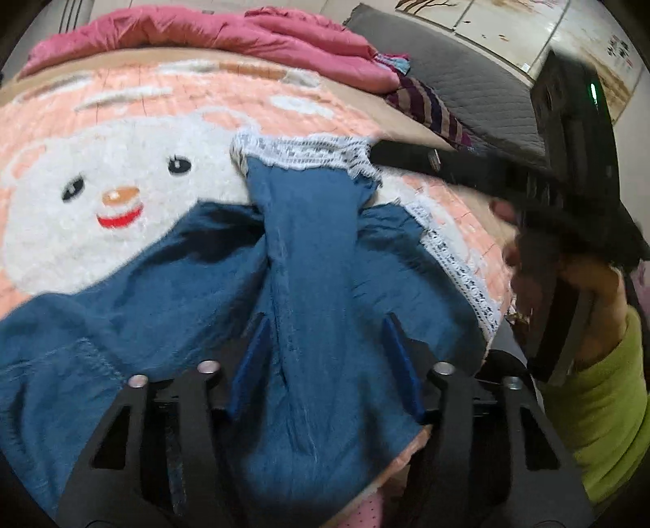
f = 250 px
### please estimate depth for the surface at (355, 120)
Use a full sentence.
Relative to the camera, the surface at (355, 120) sits at a depth of 46.7 cm.

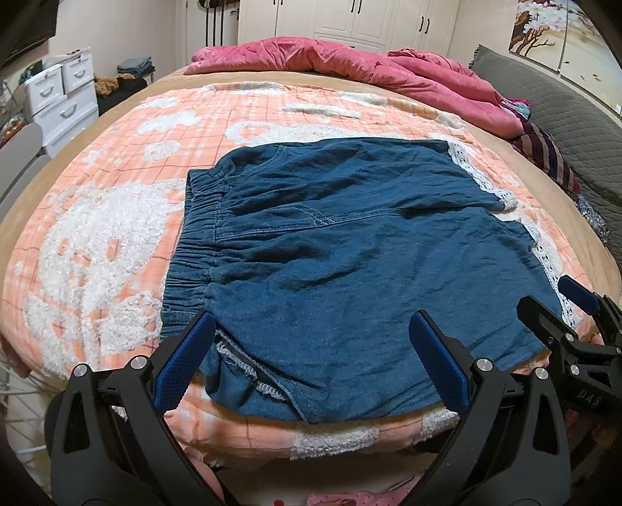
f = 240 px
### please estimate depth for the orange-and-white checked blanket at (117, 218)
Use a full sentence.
Relative to the camera, the orange-and-white checked blanket at (117, 218) sits at a depth of 20.4 cm.

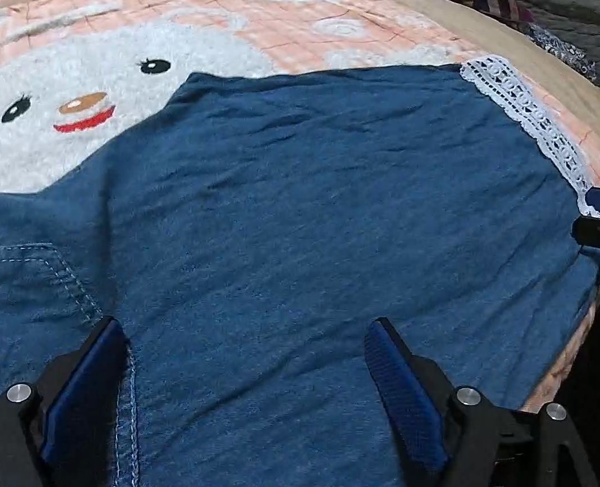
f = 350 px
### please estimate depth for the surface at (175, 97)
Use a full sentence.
Relative to the camera, the surface at (175, 97) sits at a depth of 16.7 cm.

